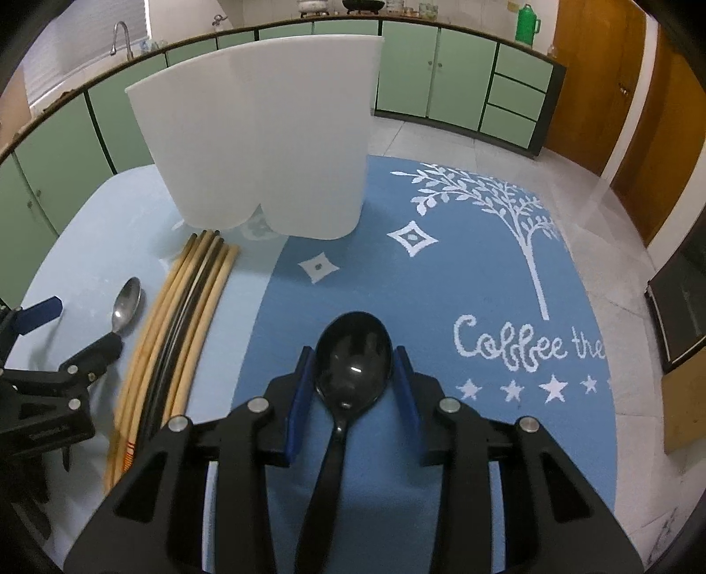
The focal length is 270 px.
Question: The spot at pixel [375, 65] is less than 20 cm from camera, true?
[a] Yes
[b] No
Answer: [a]

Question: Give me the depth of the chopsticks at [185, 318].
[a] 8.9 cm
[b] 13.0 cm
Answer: [b]

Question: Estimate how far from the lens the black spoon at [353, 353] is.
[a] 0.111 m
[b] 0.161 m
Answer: [a]

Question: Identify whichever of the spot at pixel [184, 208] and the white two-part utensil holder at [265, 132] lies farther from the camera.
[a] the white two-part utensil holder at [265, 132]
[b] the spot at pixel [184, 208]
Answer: [b]

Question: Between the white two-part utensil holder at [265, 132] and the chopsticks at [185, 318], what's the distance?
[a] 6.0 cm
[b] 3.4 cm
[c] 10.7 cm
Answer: [c]

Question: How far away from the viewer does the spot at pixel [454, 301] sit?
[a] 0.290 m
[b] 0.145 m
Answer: [b]

